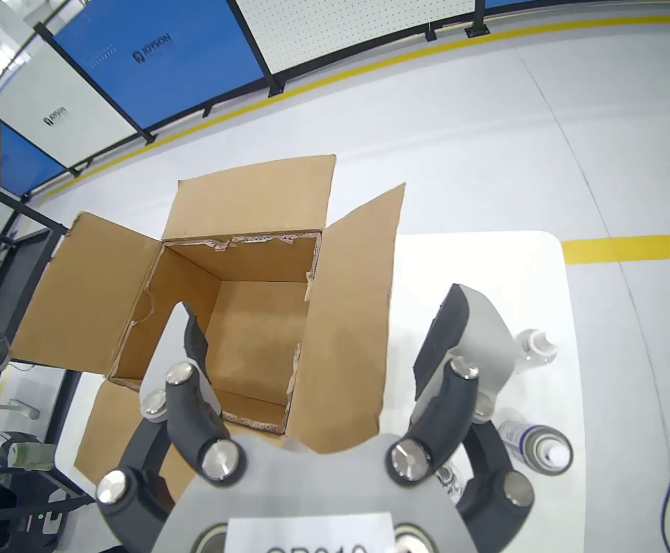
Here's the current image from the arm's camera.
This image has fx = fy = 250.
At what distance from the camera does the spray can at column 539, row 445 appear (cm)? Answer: 21.8 centimeters.
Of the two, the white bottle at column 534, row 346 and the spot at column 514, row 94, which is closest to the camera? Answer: The white bottle at column 534, row 346.
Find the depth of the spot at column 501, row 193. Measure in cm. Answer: 103.0 centimeters.
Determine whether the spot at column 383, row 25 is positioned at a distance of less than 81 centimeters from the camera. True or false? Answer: False.
